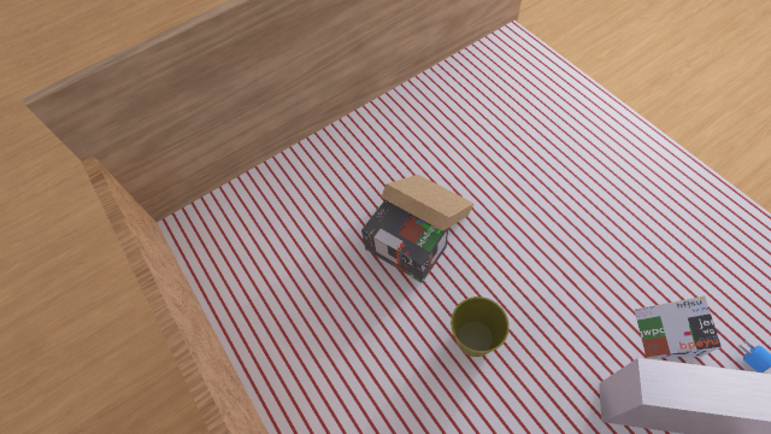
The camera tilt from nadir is 30°.
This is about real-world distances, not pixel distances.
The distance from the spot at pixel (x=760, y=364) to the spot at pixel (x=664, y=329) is 14.1 centimeters.
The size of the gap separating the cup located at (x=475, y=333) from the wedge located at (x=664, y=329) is 24.2 centimeters.
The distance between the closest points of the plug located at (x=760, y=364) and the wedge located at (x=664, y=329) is 5.3 centimeters.
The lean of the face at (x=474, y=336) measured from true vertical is 90°.
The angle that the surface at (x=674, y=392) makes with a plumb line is 90°.
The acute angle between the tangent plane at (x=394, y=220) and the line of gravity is 90°.
